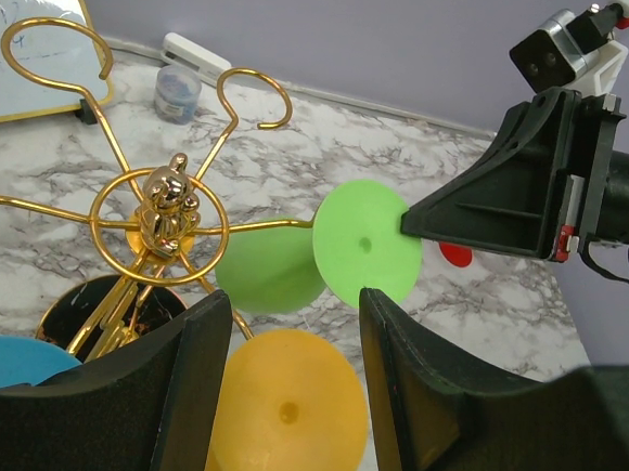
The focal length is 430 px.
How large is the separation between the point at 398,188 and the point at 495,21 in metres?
0.326

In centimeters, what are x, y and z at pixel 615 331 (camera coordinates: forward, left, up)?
(77.0, -55.5, -17.8)

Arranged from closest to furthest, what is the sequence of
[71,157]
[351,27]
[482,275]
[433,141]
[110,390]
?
1. [110,390]
2. [71,157]
3. [351,27]
4. [482,275]
5. [433,141]

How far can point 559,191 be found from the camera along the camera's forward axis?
23.9cm

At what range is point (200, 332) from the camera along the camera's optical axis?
0.105 metres

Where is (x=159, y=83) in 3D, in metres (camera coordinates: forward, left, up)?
(0.566, 0.205, 0.201)

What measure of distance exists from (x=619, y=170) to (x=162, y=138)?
0.523m

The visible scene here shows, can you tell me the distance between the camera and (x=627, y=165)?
0.819 ft

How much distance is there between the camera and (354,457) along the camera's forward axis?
184mm

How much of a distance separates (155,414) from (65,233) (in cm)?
46.8

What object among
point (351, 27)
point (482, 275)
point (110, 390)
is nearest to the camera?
point (110, 390)

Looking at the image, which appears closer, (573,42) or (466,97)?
(573,42)

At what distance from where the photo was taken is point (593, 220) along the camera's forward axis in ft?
0.769

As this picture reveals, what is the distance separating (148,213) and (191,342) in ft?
0.369

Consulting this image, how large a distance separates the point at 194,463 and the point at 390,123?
31.55 inches

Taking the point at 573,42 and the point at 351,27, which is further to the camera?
the point at 351,27

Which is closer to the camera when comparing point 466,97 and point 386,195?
point 386,195

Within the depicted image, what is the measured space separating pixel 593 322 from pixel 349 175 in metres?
0.552

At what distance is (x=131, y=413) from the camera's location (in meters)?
0.066

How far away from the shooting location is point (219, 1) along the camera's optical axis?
0.613m

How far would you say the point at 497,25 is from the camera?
0.733 metres

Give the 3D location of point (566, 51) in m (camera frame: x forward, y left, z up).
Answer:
(0.265, -0.157, 0.115)

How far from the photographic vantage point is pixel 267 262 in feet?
0.977
